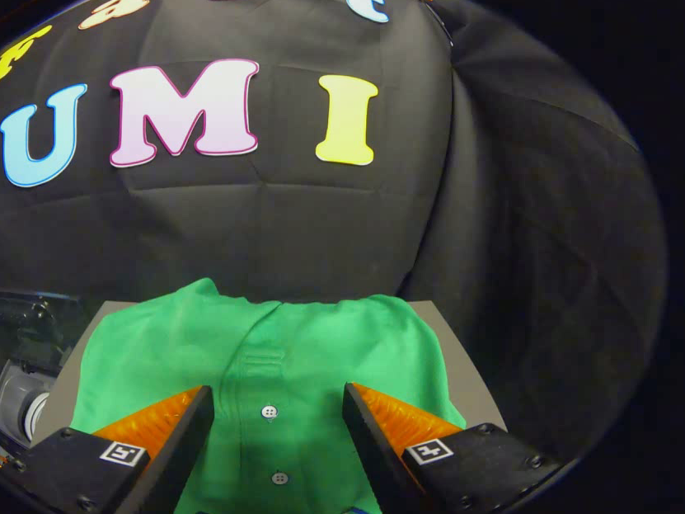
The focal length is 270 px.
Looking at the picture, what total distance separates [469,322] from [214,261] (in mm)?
749

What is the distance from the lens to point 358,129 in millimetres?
618

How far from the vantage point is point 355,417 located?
0.379ft

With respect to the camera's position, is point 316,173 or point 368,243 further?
point 368,243

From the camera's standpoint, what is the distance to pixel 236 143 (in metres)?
0.539

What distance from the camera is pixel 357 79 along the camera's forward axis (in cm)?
54.6

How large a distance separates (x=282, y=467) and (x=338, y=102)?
73.6 centimetres

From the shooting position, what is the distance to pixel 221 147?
0.530 meters

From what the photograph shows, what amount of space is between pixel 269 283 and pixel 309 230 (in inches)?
8.11

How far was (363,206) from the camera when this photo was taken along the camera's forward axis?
72.2 cm

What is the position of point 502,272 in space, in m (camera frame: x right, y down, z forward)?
(0.430, 0.036, 0.625)

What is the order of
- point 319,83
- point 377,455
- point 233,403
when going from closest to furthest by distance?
point 377,455
point 233,403
point 319,83

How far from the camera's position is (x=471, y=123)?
1.968ft

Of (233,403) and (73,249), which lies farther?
(73,249)

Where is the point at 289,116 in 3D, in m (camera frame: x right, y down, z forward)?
(-0.103, -0.384, 0.552)

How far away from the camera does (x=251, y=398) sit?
0.138m

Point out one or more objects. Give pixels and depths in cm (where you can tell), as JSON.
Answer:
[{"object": "grey tabletop", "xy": [464, 374], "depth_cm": 23.5}, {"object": "green button-front shirt", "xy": [274, 357]}, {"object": "black cloth wall", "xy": [259, 233], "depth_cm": 66.4}]

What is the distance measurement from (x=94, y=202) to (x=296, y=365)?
27.09 inches
